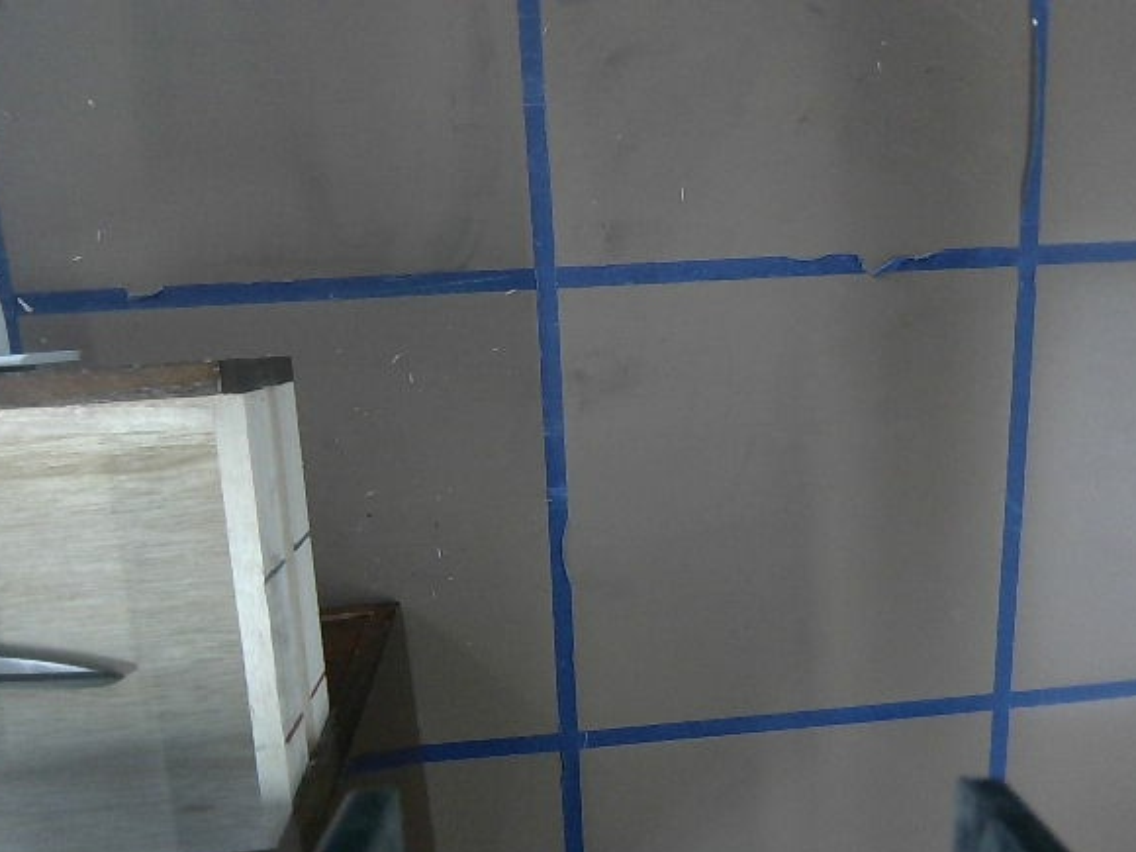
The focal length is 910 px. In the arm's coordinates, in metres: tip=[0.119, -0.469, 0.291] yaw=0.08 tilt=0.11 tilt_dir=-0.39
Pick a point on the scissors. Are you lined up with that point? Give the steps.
Scissors: at (4, 664)
Spot straight below the gripper: (571, 499)
Gap right in the picture ~ -0.207 m
Gap up in the picture ~ -0.028 m
Picture right, in the arm's axes = (cos(yaw), sin(yaw)) = (cos(0.08), sin(0.08)) = (0.997, 0.080)
Picture up, in the arm's axes = (-sin(yaw), cos(yaw)) = (-0.080, 0.997)
Move = gap right * picture right + gap up * picture up = -0.207 * (0.997, 0.080) + (-0.028) * (-0.080, 0.997) = (-0.204, -0.044) m
Goal = tip + move = (0.119, -0.469) + (-0.204, -0.044) = (-0.085, -0.513) m
Distance to move = sqrt((-0.204)**2 + (-0.044)**2) = 0.209 m
Lined up (within 0.02 m)? 0.209 >= 0.02, so no
